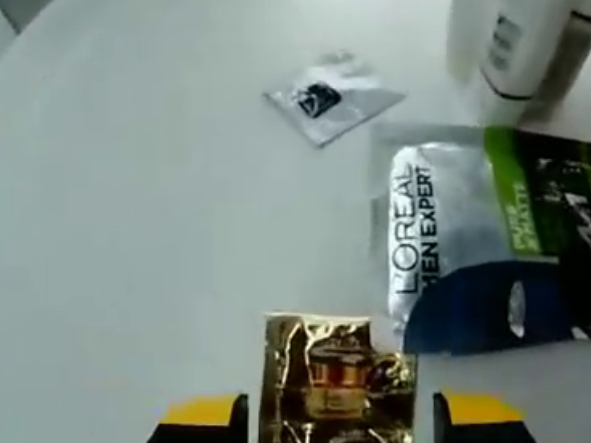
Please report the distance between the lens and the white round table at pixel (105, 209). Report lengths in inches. 7.7 inches
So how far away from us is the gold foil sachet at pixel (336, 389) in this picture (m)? 0.126 metres
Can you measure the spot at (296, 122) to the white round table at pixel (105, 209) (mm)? 132 millimetres
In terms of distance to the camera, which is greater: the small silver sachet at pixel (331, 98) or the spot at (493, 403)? The small silver sachet at pixel (331, 98)
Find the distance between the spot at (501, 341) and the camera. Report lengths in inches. 4.6 inches
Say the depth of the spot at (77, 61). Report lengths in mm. 319 millimetres
